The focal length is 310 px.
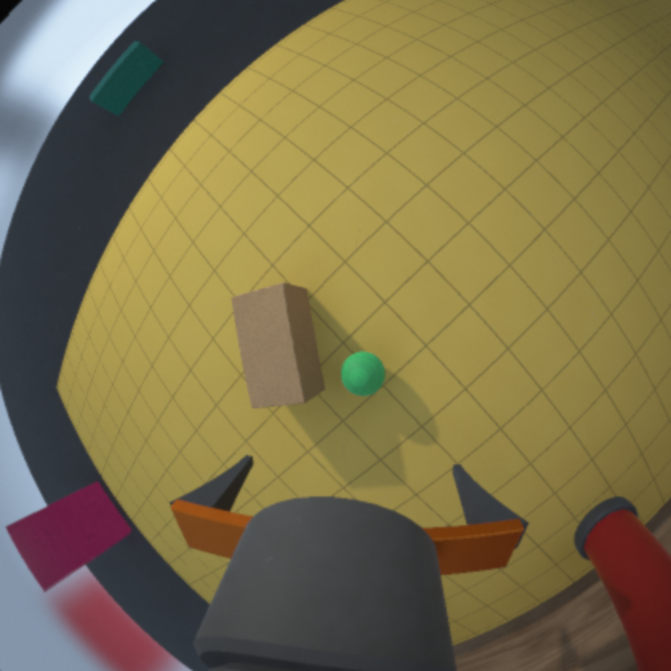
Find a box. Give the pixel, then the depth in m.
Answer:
(277, 345), 0.254 m

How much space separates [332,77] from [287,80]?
0.06m

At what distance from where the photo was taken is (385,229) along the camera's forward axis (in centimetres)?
27.8

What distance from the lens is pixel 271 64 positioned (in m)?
0.31

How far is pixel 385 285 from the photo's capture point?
0.28 m

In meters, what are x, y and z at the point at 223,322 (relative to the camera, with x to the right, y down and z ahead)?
(-0.128, -0.015, 0.333)

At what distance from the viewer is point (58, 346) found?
163.2 cm

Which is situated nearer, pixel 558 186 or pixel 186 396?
pixel 558 186

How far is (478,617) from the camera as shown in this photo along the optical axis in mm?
261

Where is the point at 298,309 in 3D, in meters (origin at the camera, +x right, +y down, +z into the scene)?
(-0.033, -0.023, 0.272)

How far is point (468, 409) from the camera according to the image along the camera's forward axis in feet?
0.86

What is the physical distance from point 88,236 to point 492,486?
7.457 feet

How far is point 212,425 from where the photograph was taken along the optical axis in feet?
1.14

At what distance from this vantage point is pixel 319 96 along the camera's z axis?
0.29 m

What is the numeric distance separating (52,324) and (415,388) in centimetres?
268.3

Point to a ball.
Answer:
(362, 373)

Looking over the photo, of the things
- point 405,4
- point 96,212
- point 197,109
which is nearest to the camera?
point 405,4

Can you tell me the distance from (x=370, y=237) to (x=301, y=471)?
257mm

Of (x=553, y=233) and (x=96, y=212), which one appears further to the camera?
(x=96, y=212)
